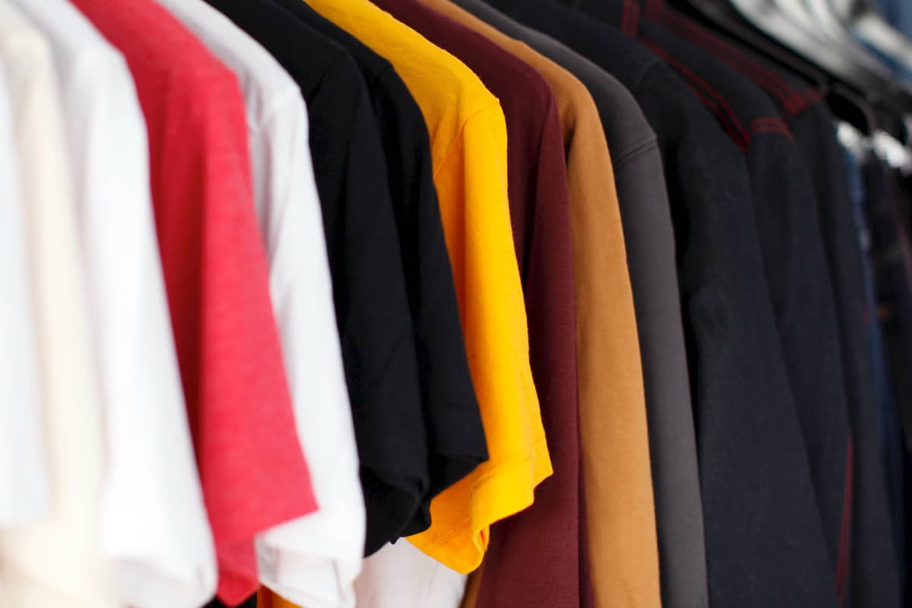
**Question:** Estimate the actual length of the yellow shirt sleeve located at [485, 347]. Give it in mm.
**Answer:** I make the yellow shirt sleeve located at [485, 347] about 210 mm.

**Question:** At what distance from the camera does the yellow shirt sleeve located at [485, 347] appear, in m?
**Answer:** Somewhere near 0.671 m.

